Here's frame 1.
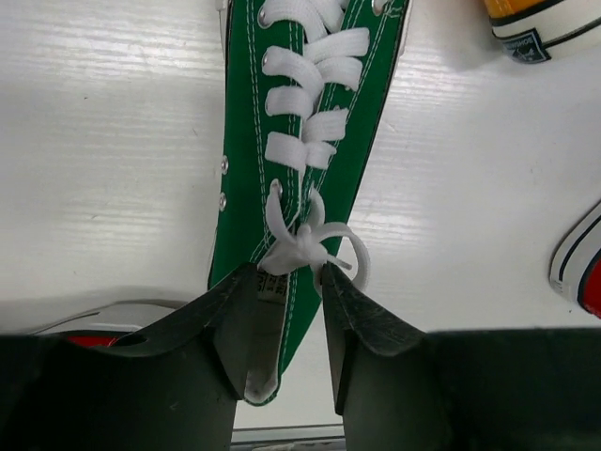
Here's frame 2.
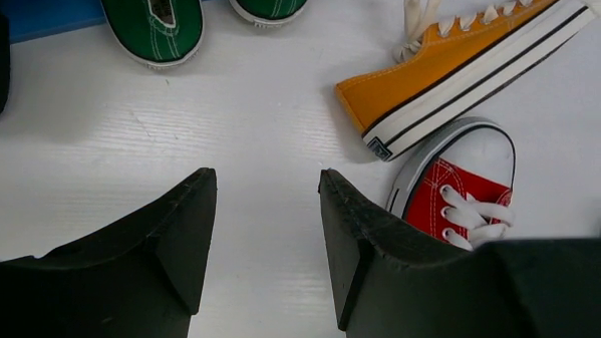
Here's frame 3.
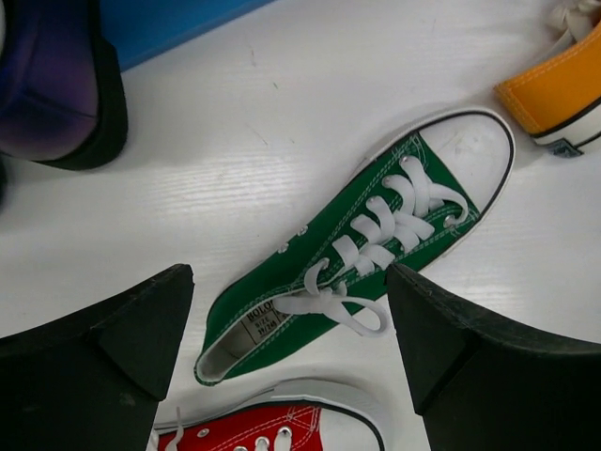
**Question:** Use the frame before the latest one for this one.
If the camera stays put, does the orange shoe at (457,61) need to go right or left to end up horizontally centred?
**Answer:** Left.

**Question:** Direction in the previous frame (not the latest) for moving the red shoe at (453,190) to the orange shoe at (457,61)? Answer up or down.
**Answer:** Up.

